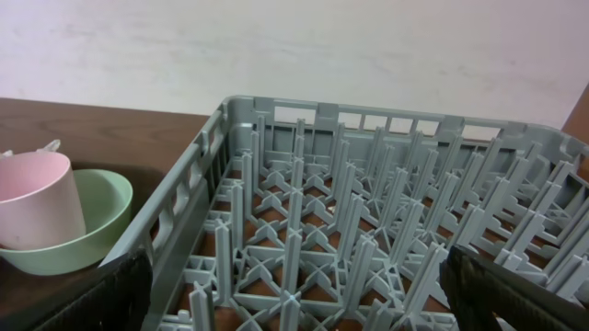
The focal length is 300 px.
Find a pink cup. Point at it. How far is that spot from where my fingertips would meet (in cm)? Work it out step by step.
Where the fingertips would meet: pixel (291, 273), depth ≈ 9.5 cm
Pink cup: pixel (41, 217), depth ≈ 23.9 cm
Forward = object depth - fingertip depth = 23.9 - 9.5 = 14.4 cm
Right of the fingertips ≈ -20.2 cm
Down from the fingertips ≈ 0.8 cm
Straight-line distance = √(forward² + right² + down²) = √(14.4² + (-20.2)² + 0.8²) = 24.8 cm
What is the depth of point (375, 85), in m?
0.572
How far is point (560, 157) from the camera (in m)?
0.412
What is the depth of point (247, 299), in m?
0.252
